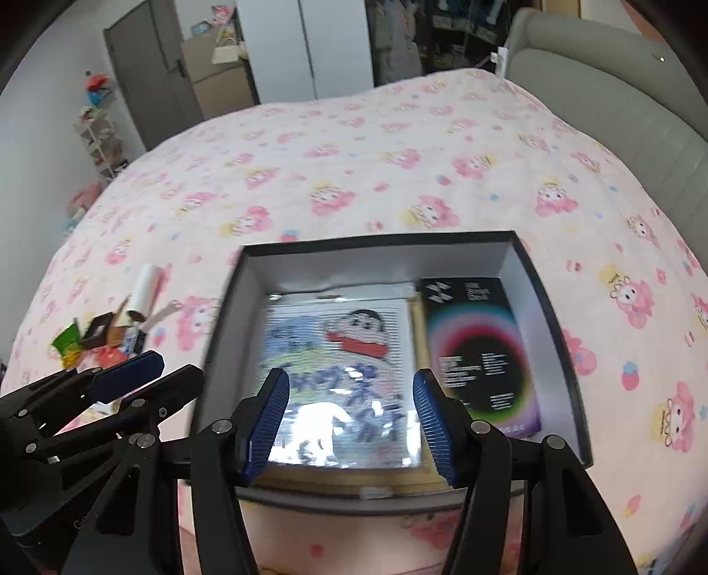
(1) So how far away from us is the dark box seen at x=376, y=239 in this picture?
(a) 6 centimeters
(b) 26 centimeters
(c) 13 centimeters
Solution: (b)
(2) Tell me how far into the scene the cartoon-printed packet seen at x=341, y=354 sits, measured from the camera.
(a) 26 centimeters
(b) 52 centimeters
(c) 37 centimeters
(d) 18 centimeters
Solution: (a)
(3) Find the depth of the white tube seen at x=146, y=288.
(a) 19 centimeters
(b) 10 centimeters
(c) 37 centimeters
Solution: (c)
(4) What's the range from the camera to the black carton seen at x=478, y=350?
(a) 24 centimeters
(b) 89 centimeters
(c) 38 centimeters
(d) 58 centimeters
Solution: (a)
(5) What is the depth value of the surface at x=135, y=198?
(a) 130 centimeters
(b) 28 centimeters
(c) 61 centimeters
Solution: (c)
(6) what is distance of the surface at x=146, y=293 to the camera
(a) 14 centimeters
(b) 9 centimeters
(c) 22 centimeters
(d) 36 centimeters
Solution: (d)
